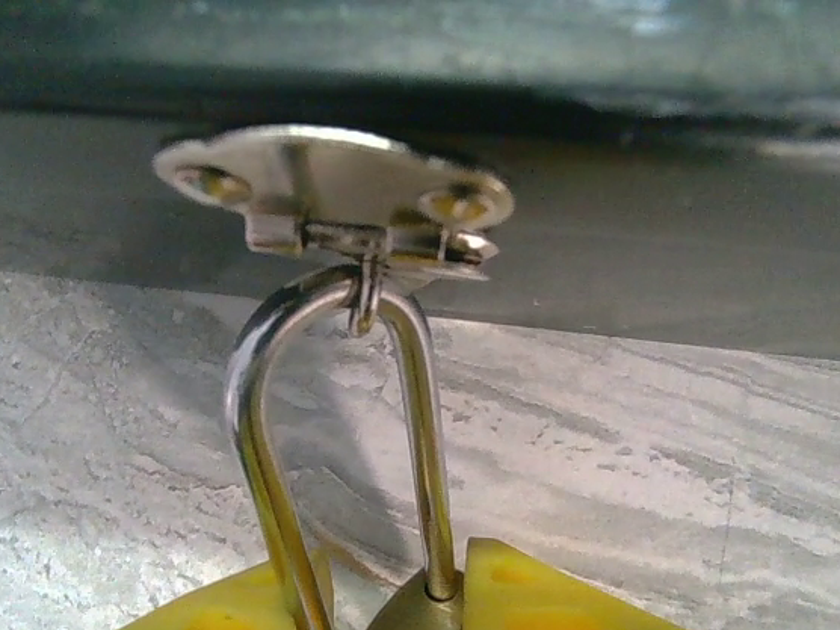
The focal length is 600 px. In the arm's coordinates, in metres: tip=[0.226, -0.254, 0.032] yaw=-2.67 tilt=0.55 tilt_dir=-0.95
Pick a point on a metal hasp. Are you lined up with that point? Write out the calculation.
Metal hasp: pixel (404, 212)
Spot straight below the gripper: (387, 586)
Offset right in the image ≈ 0.006 m
Offset up in the image ≈ 0.045 m
Image right, in the arm's axes = (cos(yaw), sin(yaw)) = (cos(-2.67), sin(-2.67)) = (-0.891, -0.454)
Image up, in the arm's axes = (-sin(yaw), cos(yaw)) = (0.454, -0.891)
Move = offset right × image right + offset up × image up = 0.006 × (-0.891, -0.454) + 0.045 × (0.454, -0.891) = (0.015, -0.043) m
New position = tip + move = (0.226, -0.254) + (0.015, -0.043) = (0.241, -0.297) m
Distance to move = √(0.015² + (-0.043)²) = 0.046 m
Lined up (within 0.02 m)? 0.046 ≥ 0.02, so no
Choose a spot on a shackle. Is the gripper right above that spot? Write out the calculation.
Shackle: pixel (352, 287)
Spot straight below the gripper: (387, 586)
Offset right in the image ≈ -0.001 m
Offset up in the image ≈ 0.041 m
Image right, in the arm's axes = (cos(yaw), sin(yaw)) = (cos(-2.67), sin(-2.67)) = (-0.891, -0.454)
Image up, in the arm's axes = (-sin(yaw), cos(yaw)) = (0.454, -0.891)
Move = offset right × image right + offset up × image up = -0.001 × (-0.891, -0.454) + 0.041 × (0.454, -0.891) = (0.020, -0.036) m
New position = tip + move = (0.226, -0.254) + (0.020, -0.036) = (0.246, -0.290) m
Distance to move = √(0.020² + (-0.036)²) = 0.041 m
Lined up (within 0.02 m)? 0.041 ≥ 0.02, so no
